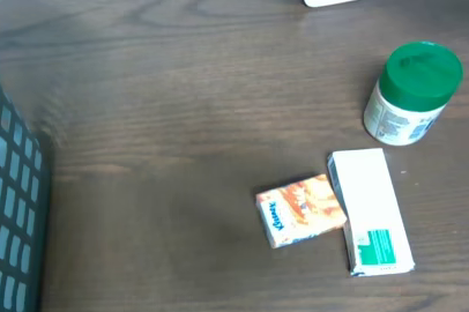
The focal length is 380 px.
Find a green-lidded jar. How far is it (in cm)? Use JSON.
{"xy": [422, 75], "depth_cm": 33.9}
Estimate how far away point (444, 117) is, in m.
0.416
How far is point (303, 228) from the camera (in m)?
0.357
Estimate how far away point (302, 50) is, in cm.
47.8
